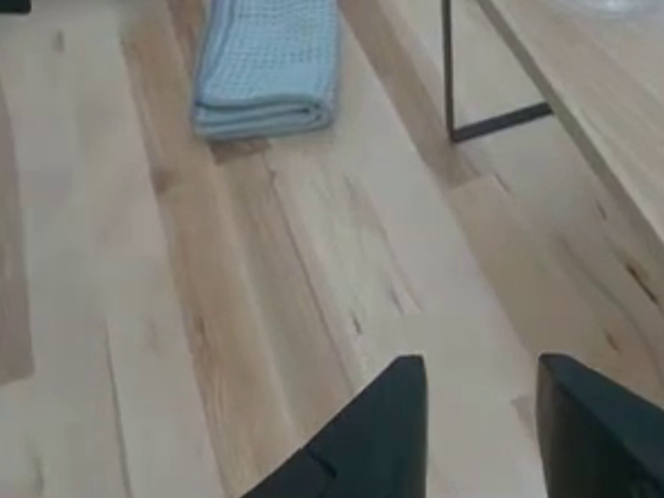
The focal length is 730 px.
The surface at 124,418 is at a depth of 408 mm.
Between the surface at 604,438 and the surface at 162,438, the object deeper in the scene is the surface at 162,438.
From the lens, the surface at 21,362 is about 440 mm away.
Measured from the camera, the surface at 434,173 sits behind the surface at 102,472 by 88 mm.
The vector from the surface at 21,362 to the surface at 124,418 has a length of 78 mm.
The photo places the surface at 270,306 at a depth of 436 mm.
